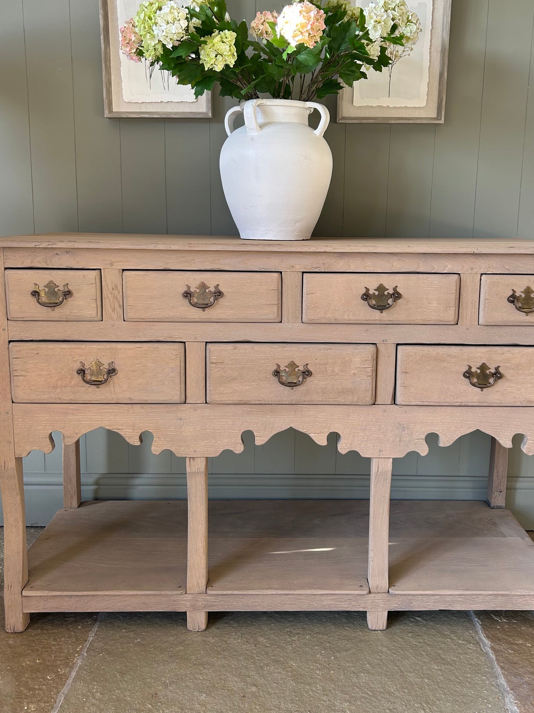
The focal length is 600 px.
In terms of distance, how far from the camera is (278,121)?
157 cm

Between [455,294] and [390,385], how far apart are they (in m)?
0.28

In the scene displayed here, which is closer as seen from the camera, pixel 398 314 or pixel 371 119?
pixel 398 314

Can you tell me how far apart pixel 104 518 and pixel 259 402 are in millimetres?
811

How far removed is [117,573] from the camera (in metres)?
1.69

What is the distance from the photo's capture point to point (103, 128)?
6.56 feet

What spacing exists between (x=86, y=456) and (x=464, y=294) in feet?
4.73

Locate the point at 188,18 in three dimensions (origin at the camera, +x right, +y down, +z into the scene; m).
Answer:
(-0.20, -0.85, 1.48)

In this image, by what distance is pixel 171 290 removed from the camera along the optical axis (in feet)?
4.83

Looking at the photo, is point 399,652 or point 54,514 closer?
point 399,652

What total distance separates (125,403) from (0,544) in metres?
0.95

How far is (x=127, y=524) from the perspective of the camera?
1.96m

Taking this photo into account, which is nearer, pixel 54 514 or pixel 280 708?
pixel 280 708

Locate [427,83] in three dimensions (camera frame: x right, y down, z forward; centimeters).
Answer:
(53, -90, 192)

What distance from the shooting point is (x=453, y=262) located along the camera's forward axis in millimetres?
1454

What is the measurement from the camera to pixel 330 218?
6.71 feet

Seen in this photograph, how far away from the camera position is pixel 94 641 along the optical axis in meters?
1.62

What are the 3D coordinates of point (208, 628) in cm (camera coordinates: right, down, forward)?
(-15, 72, 167)

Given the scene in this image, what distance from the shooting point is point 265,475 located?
2214mm

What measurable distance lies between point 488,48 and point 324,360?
126 centimetres

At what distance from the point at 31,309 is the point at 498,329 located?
115cm
